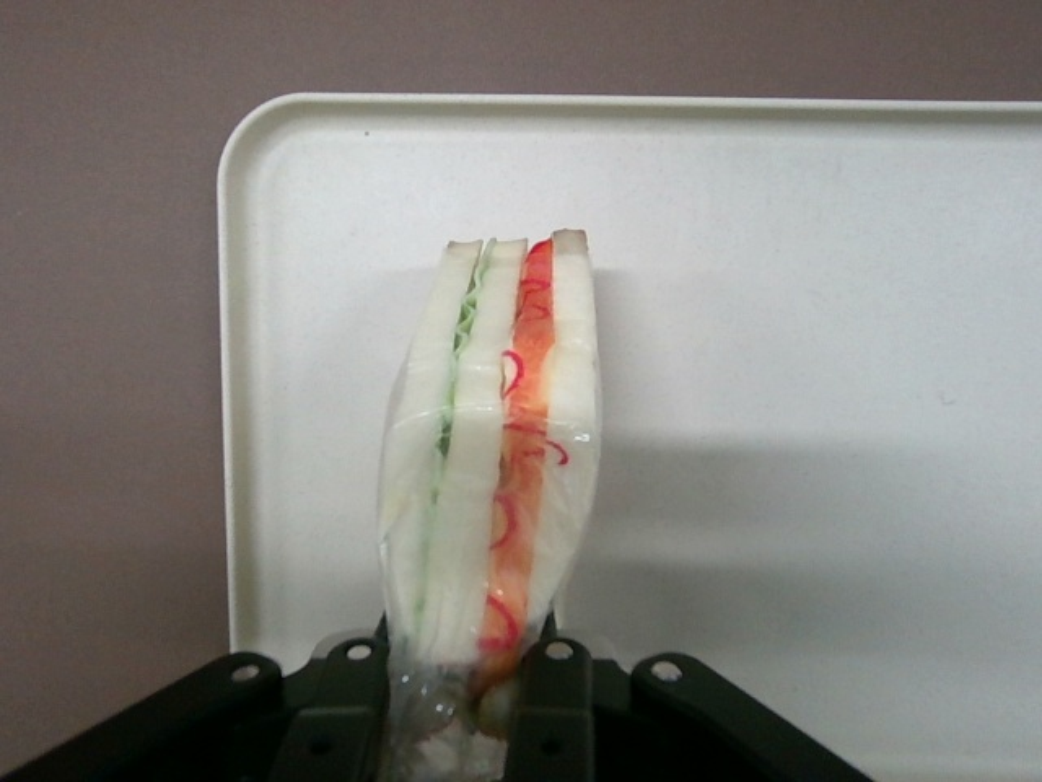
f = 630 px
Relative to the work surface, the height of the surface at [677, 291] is 0.0 inches.
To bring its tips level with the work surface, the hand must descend 3.8 inches.
